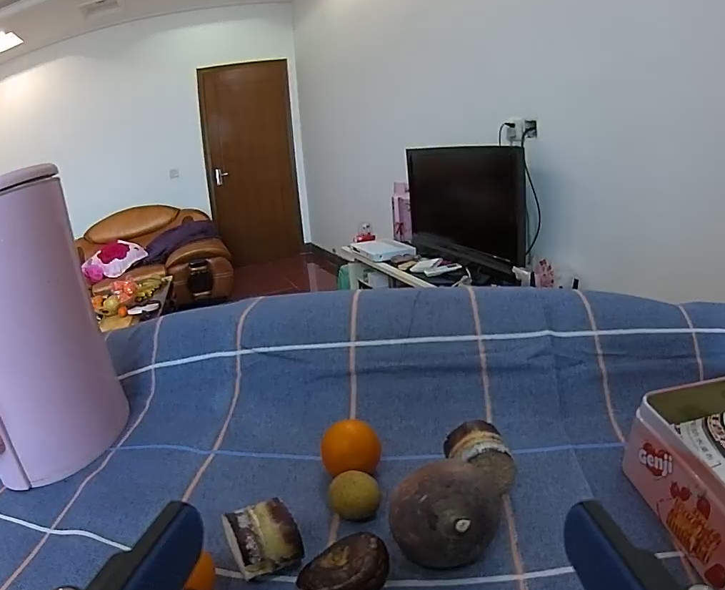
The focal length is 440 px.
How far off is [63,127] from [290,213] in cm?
251.7

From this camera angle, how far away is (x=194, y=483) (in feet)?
0.761

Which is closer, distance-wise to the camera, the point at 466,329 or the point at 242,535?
the point at 242,535

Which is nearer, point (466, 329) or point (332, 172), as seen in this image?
point (466, 329)

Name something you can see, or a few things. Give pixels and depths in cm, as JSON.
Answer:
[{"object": "large brown fruit", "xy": [442, 517], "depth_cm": 15.6}, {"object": "tin", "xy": [680, 505], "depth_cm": 15.4}, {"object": "tall pink kettle", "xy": [15, 335], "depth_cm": 22.0}]

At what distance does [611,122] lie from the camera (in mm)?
1172

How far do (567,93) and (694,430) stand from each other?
144.8 centimetres

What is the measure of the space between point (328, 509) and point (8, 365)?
0.231 m

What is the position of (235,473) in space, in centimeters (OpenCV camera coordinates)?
(-7.9, 10.5, 24.2)

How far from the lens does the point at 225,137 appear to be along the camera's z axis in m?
3.935

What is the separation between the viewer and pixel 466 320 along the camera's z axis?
12.29 inches

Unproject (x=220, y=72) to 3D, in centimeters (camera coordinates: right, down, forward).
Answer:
(-137.9, -224.0, 376.1)

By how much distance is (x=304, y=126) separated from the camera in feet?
13.374

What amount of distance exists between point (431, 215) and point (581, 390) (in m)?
1.803

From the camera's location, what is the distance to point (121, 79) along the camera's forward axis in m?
3.375

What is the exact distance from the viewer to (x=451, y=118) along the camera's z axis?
1969 mm

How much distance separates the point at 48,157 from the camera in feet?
10.550

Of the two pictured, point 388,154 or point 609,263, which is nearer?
point 609,263
